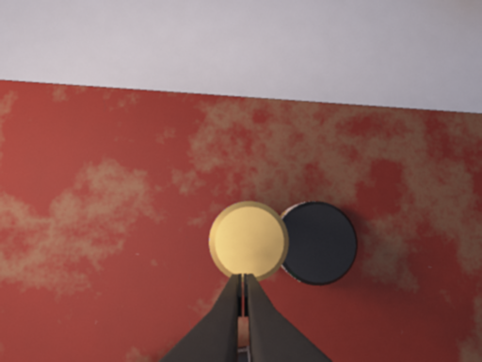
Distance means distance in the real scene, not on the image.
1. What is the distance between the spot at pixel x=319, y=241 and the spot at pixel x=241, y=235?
13.0 centimeters
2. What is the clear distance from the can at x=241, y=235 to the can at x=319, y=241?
0.9 centimeters
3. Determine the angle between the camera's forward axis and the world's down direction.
9°
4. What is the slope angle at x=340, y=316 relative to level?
0°
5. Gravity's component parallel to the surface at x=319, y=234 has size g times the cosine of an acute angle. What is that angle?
90°
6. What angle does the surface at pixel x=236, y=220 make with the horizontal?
0°
